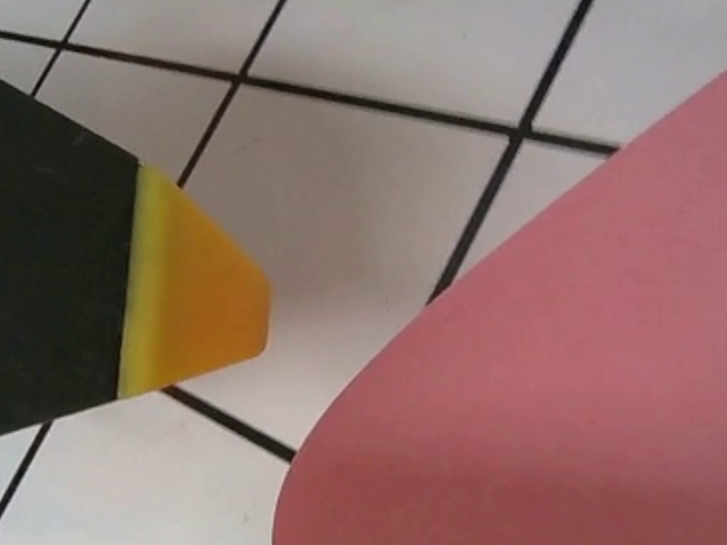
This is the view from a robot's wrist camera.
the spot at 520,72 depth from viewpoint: 22.1 cm
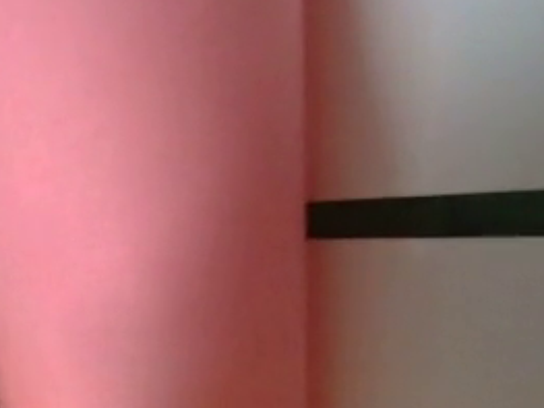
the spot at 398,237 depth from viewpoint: 8.3 cm
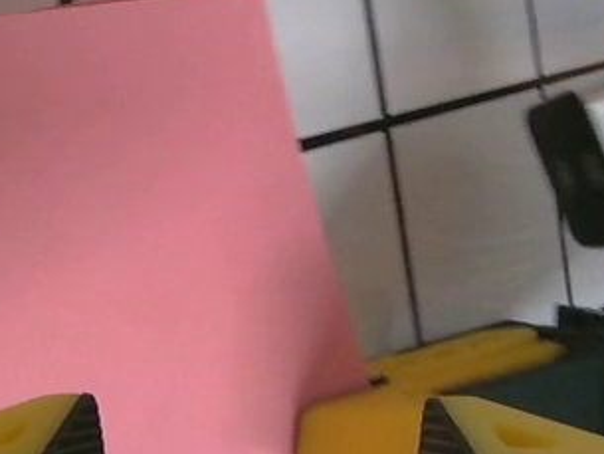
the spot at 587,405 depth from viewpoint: 17.3 cm
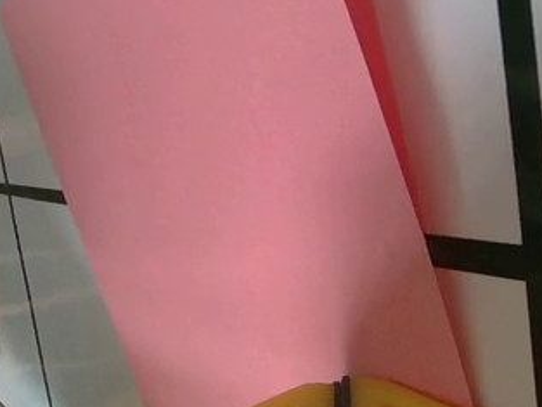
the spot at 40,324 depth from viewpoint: 23.3 cm
